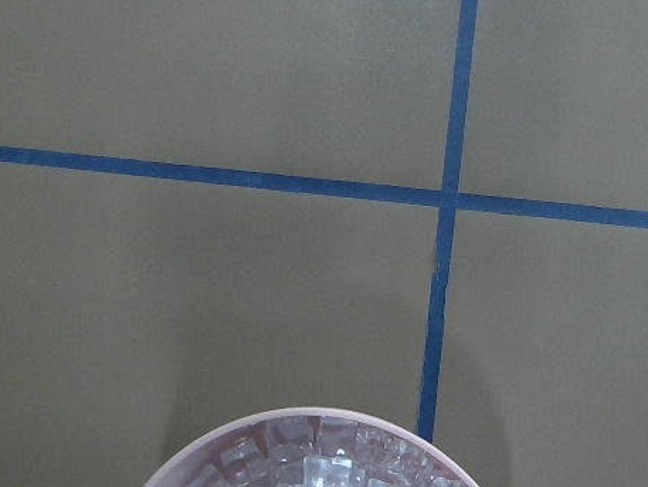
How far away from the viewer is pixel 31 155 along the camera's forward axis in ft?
1.379

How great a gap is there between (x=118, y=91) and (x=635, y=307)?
344 mm

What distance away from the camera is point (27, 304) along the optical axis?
0.417 m

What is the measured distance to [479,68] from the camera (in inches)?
15.61

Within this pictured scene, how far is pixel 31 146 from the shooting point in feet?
1.380

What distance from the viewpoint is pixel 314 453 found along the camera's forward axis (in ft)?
1.112

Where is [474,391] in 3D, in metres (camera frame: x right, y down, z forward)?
(0.089, 0.087, 0.391)

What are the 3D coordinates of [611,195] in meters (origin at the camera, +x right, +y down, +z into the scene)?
(0.173, -0.029, 0.387)

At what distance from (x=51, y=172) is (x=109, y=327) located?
0.343ft

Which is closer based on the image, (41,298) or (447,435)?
(447,435)

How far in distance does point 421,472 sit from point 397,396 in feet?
0.202

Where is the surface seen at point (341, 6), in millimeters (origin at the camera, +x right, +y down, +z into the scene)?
(11, -149, 406)

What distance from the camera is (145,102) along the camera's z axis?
415 millimetres

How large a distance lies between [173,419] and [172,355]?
1.50 inches

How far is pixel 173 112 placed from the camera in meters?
0.413

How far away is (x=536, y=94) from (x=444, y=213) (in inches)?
3.64

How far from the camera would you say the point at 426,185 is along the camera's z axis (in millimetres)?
397

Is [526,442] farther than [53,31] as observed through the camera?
No

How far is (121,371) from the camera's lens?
1.347ft

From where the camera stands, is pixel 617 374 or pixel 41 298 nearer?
pixel 617 374

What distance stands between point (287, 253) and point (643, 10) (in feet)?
0.866
